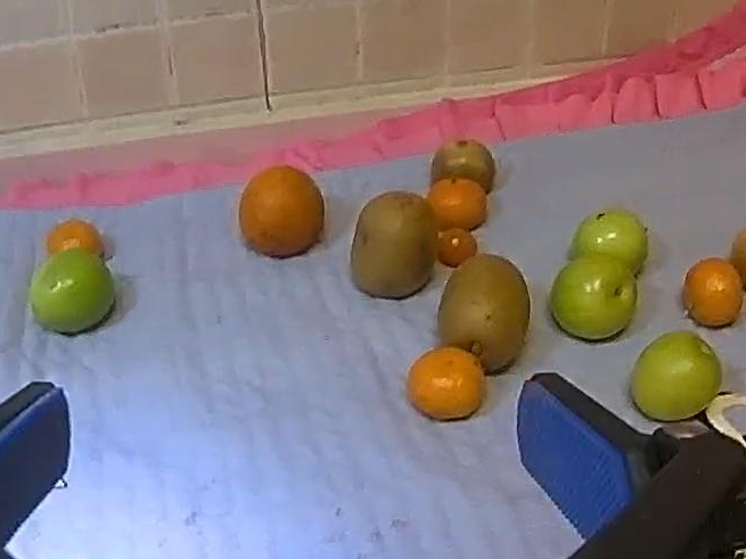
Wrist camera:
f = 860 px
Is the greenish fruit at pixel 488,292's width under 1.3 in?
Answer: no
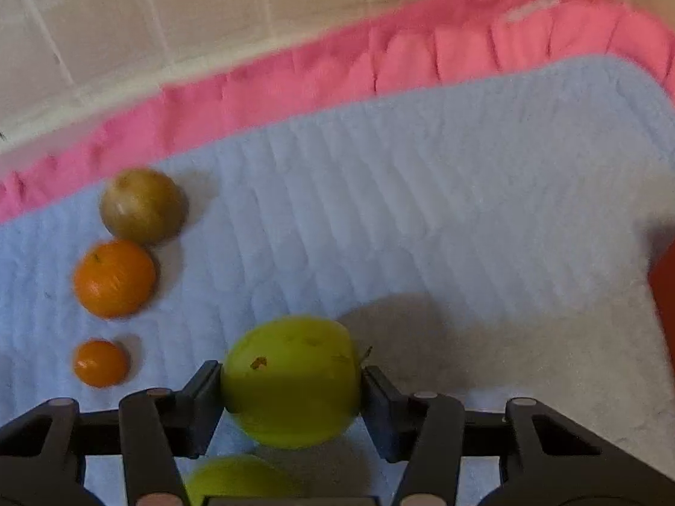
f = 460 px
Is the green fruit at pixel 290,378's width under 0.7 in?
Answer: no
